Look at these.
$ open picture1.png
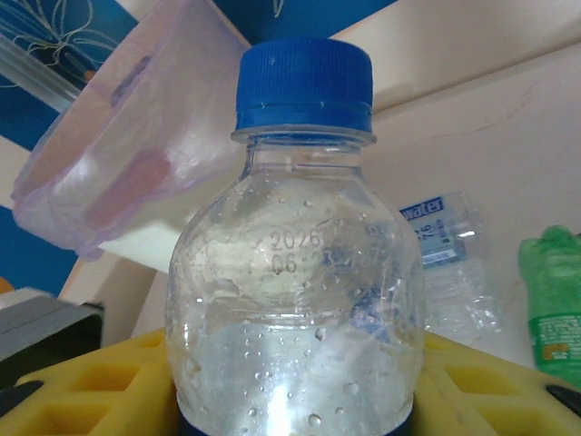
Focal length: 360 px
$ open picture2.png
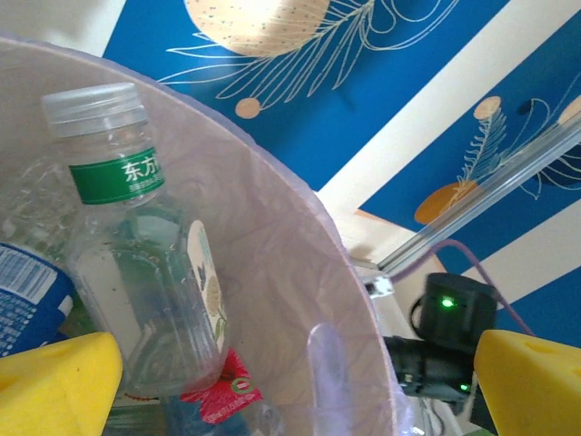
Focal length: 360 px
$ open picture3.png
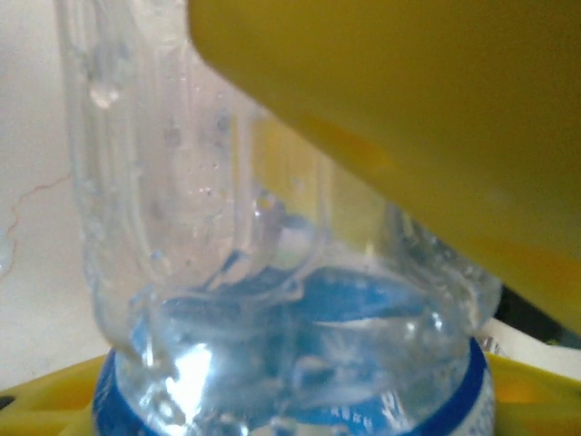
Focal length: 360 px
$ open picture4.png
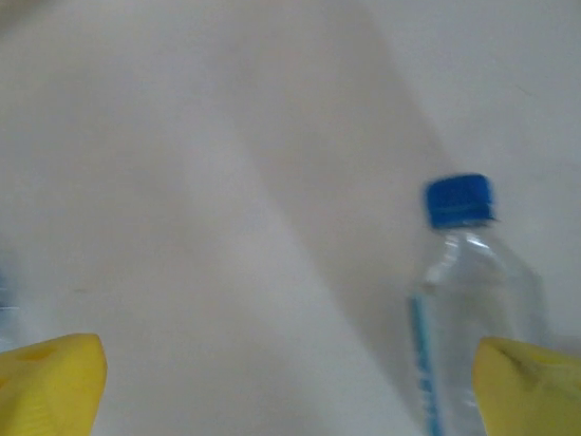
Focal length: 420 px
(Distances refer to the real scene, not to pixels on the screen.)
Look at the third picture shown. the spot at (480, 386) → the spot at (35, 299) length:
27.2 cm
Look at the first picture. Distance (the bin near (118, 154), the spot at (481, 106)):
40.2 cm
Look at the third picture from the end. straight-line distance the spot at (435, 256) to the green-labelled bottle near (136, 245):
88.2 cm
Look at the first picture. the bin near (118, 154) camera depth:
24.4 cm
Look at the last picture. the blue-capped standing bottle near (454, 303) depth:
22.3 cm
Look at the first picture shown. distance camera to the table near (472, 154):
40.0 cm
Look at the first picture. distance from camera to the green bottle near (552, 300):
24.1 cm
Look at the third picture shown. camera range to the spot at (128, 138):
22.8 cm
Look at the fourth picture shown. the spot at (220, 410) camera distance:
26.0 cm
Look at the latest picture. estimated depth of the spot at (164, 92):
28.8 cm
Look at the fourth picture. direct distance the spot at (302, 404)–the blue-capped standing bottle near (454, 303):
10.4 cm
